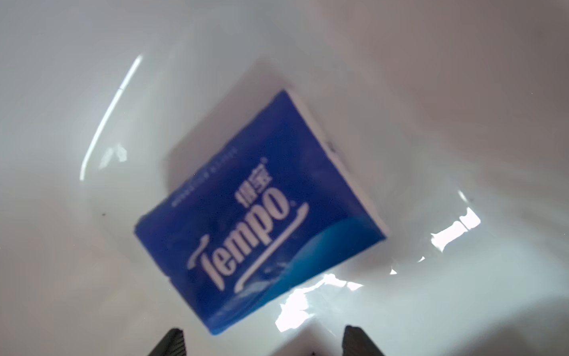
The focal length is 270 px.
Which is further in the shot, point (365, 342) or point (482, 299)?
point (482, 299)

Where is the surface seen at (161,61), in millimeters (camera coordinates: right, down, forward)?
(-50, -44, 108)

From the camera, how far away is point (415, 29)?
94mm

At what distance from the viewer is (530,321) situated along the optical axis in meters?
0.11

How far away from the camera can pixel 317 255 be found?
3.38 inches

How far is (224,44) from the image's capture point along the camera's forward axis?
10.4 centimetres

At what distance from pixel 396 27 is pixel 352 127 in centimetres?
3.3

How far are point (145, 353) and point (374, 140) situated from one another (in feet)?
0.43

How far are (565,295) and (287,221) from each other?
107 mm

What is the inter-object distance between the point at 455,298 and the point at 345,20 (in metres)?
0.11

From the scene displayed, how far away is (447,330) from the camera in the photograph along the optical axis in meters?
0.11

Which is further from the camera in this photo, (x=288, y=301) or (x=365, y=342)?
(x=288, y=301)

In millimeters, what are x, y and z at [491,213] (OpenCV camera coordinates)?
(74, 12, 103)

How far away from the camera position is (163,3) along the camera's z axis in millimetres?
103

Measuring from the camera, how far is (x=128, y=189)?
12.4 centimetres

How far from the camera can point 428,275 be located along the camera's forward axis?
11.1 centimetres

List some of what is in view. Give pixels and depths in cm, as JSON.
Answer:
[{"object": "blue Tempo packet", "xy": [260, 213], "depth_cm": 8.6}]

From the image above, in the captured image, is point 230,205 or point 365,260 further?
point 365,260
